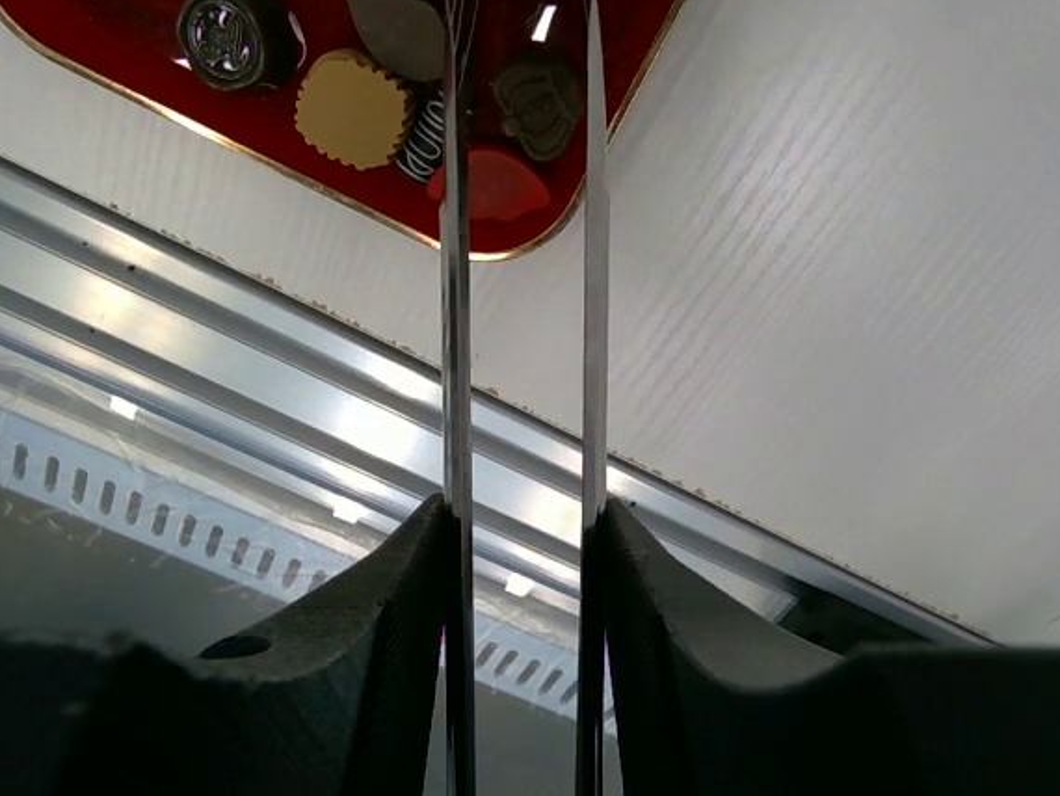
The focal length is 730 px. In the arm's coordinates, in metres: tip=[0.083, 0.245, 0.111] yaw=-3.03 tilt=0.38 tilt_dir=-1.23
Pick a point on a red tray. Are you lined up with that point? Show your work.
Red tray: pixel (108, 28)
Going straight down, the gripper lands at: (558, 333)
Gap right in the image ≈ -0.122 m
Gap up in the image ≈ 0.087 m
Image right, in the arm's axes = (cos(yaw), sin(yaw)) = (cos(-3.03), sin(-3.03)) = (-0.994, -0.111)
Image up, in the arm's axes = (-sin(yaw), cos(yaw)) = (0.111, -0.994)
Move = gap right * image right + gap up * image up = -0.122 * (-0.994, -0.111) + 0.087 * (0.111, -0.994) = (0.131, -0.073) m
Goal = tip + move = (0.083, 0.245) + (0.131, -0.073) = (0.214, 0.172) m
Distance to move = sqrt(0.131^2 + (-0.073)^2) = 0.150 m
Lined up (within 0.02 m)? 0.150 >= 0.02, so no
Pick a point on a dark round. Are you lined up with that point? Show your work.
Dark round: pixel (235, 36)
Going straight down, the gripper lands at: (558, 333)
Gap right in the image ≈ -0.083 m
Gap up in the image ≈ 0.086 m
Image right, in the arm's axes = (cos(yaw), sin(yaw)) = (cos(-3.03), sin(-3.03)) = (-0.994, -0.111)
Image up, in the arm's axes = (-sin(yaw), cos(yaw)) = (0.111, -0.994)
Move = gap right * image right + gap up * image up = -0.083 * (-0.994, -0.111) + 0.086 * (0.111, -0.994) = (0.092, -0.076) m
Goal = tip + move = (0.083, 0.245) + (0.092, -0.076) = (0.175, 0.169) m
Distance to move = sqrt(0.092^2 + (-0.076)^2) = 0.119 m
Lined up (within 0.02 m)? 0.119 >= 0.02, so no
